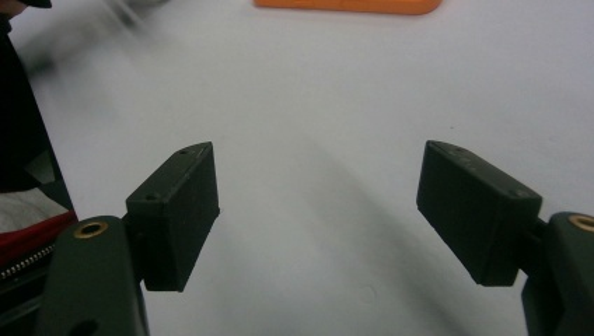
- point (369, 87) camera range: 0.178 m
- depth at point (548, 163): 0.129 m
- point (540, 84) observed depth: 0.148 m
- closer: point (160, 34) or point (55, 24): point (160, 34)
